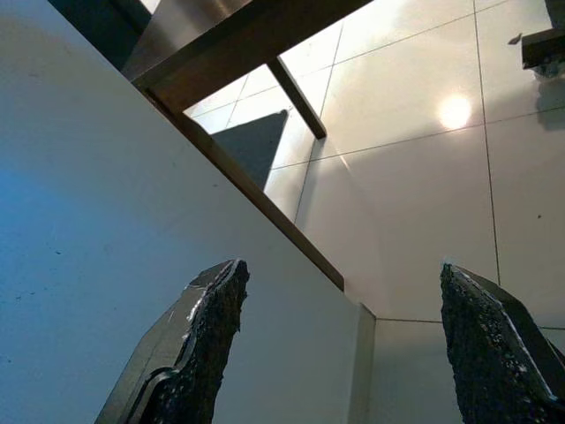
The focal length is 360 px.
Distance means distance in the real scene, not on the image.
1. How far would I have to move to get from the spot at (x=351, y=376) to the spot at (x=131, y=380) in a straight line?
From the spot at (x=351, y=376) to the spot at (x=131, y=380) it is 74.3 centimeters.
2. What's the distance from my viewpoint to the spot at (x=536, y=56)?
Measured from the camera, the spot at (x=536, y=56) is 87.8 centimeters away.
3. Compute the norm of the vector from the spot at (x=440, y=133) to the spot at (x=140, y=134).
Measured point to point, the spot at (x=440, y=133) and the spot at (x=140, y=134) are 86.2 centimeters apart.
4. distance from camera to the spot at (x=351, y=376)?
Along the camera's viewing axis, the spot at (x=351, y=376) is 72.3 centimeters out.
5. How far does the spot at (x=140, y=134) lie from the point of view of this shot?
Along the camera's viewing axis, the spot at (x=140, y=134) is 37.1 centimeters out.
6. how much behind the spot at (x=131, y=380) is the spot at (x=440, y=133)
Subtracting the depth of the spot at (x=131, y=380) from that of the spot at (x=440, y=133) gives 92.2 centimeters.
